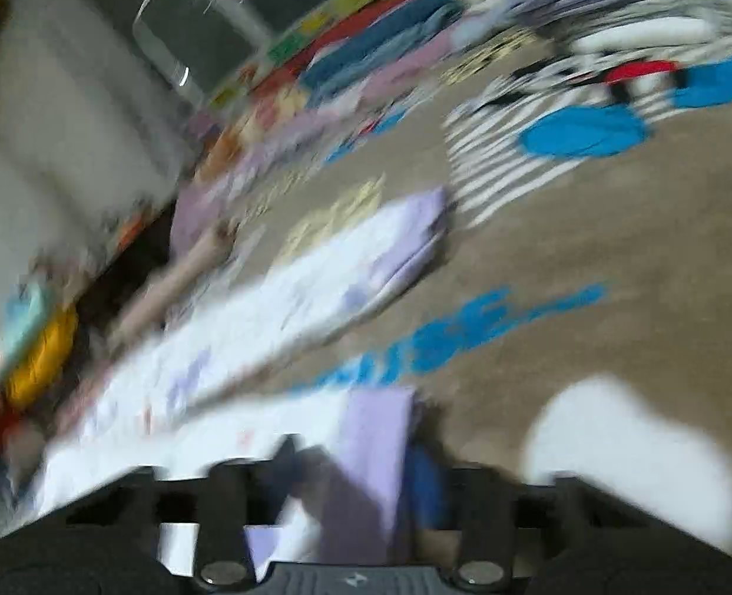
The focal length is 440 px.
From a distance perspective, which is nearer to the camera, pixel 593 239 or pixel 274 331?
pixel 593 239

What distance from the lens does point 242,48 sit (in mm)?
1647

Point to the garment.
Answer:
(376, 446)

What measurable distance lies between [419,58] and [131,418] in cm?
119.1

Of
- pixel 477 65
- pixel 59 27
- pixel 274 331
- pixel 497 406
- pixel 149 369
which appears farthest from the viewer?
pixel 59 27

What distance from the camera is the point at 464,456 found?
0.136m

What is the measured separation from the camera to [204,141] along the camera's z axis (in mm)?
1862

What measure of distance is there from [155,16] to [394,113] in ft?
5.273

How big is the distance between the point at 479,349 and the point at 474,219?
11.1cm

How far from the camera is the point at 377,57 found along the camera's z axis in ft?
3.927

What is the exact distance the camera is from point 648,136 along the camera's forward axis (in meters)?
0.204

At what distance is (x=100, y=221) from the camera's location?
2183 millimetres

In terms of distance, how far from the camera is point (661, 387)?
0.349 feet

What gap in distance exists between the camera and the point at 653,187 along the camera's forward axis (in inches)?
6.75

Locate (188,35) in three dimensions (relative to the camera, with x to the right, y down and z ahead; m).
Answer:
(-0.777, -1.205, 1.606)

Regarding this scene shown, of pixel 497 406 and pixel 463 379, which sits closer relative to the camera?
pixel 497 406

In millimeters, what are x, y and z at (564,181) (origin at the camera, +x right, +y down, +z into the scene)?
(112, -68, 226)

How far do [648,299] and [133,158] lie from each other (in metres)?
2.333
